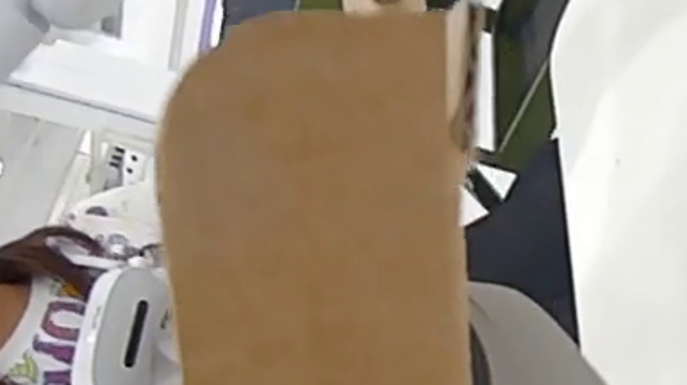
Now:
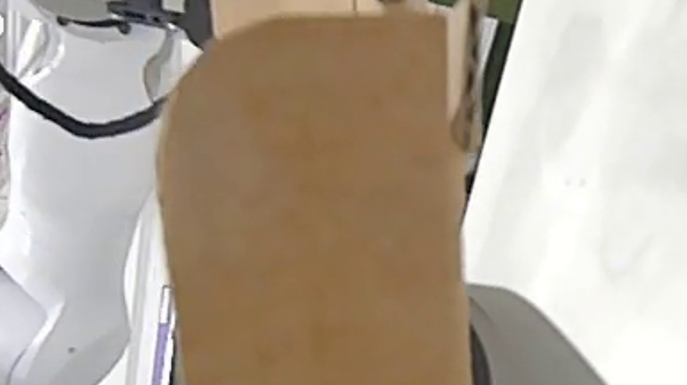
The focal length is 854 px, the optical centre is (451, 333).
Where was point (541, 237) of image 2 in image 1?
out of view
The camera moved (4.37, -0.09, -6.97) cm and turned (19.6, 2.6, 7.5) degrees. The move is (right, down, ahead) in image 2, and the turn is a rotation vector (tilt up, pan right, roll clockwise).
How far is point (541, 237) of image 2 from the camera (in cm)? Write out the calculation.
In image 1: out of view, so can't triangulate
Depth by eye ≈ 50.8 cm
